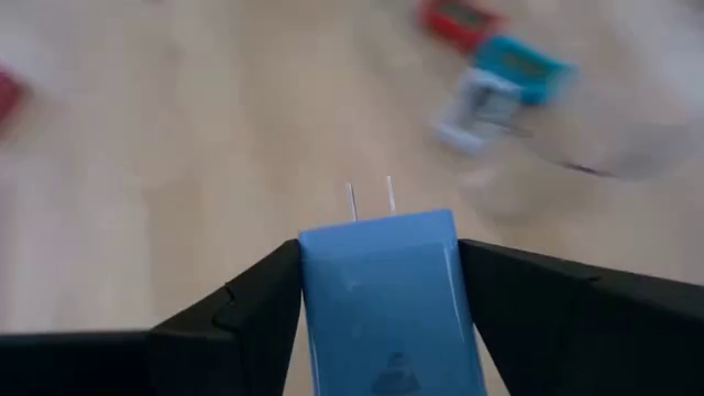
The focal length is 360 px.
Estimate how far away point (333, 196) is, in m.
0.264
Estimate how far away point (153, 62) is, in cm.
31.6
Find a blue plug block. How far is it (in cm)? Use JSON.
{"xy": [389, 320], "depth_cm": 9.0}
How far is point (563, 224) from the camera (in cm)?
24.9
